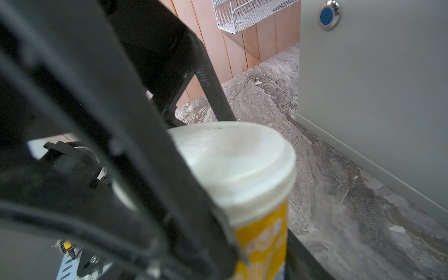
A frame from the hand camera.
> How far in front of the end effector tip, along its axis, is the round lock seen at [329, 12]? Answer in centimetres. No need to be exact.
14 centimetres ahead.
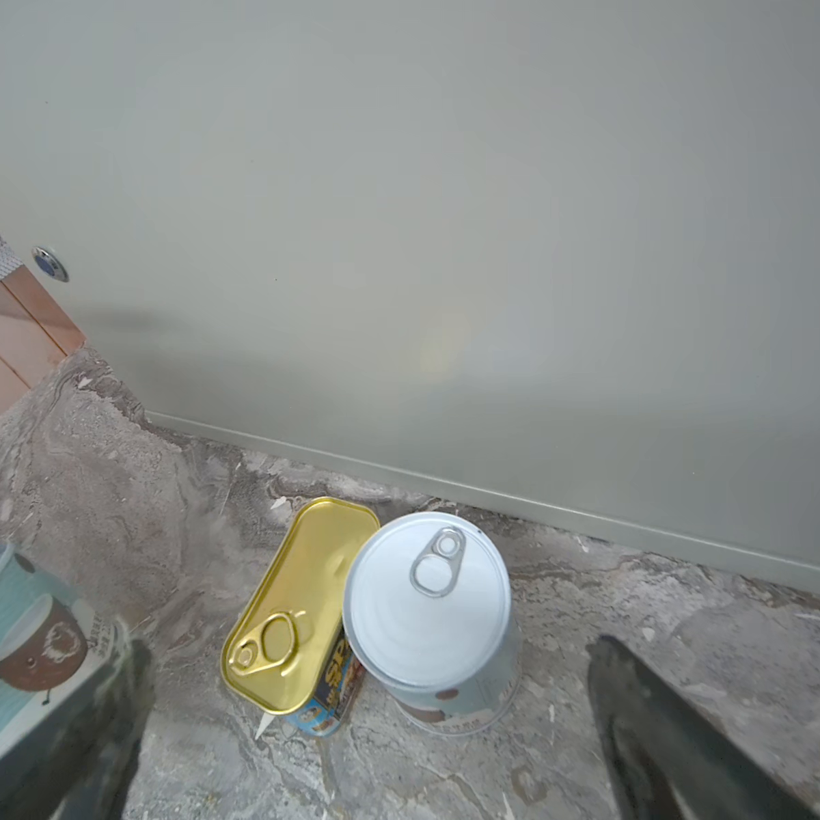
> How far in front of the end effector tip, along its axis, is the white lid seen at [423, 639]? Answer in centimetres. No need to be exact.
7 centimetres ahead.
